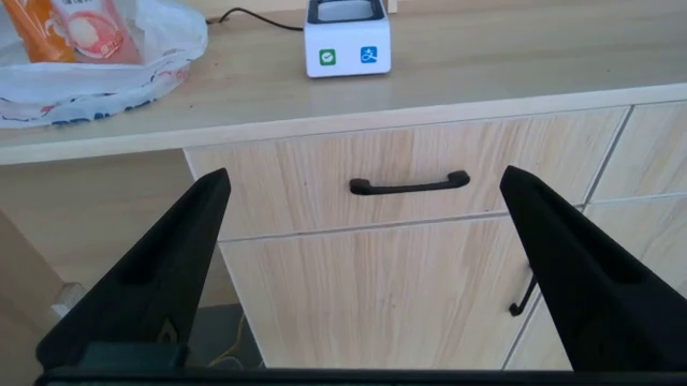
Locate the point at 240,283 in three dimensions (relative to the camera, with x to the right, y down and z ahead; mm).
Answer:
(-141, 131, 488)

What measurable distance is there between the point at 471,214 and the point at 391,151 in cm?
16.9

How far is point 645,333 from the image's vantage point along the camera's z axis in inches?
2.55

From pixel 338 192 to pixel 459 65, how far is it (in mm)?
217

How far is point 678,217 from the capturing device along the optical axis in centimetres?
57.6

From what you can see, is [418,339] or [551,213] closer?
[551,213]

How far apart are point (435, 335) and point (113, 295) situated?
67.8 cm

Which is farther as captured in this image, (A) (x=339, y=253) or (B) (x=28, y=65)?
(A) (x=339, y=253)

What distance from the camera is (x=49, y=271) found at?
107.7 centimetres

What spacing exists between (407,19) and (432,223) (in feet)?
1.15

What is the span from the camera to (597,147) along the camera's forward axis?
425 mm

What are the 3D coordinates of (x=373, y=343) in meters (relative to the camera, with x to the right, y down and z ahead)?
(0.058, 0.284, 0.642)

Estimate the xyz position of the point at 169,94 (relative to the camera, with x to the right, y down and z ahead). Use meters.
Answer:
(-0.201, -0.111, 0.405)

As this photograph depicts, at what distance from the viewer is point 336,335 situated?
23.73 inches

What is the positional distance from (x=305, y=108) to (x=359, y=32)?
0.353 ft

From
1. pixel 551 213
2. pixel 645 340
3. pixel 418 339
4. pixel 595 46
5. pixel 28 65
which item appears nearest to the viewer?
pixel 645 340

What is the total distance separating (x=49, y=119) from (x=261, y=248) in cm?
26.1

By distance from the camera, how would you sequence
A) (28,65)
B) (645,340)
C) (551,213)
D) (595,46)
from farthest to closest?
(595,46), (28,65), (551,213), (645,340)

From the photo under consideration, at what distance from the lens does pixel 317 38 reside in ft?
1.26

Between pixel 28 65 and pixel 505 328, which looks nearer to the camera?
pixel 28 65

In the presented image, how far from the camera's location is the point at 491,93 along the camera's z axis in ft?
1.21

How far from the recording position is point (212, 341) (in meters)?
1.16

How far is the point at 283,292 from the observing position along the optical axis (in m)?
0.51
